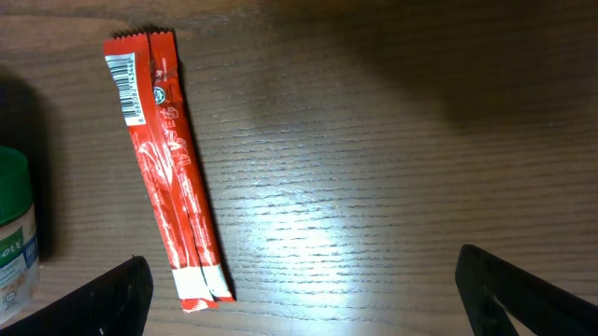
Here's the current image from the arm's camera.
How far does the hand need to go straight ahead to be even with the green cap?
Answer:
6cm
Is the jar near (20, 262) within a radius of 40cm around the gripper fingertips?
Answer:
Yes
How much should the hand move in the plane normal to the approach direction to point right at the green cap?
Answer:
Left by 14cm; up by 0cm
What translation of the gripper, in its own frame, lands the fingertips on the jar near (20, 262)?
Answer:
Left by 15cm; down by 4cm; forward by 5cm
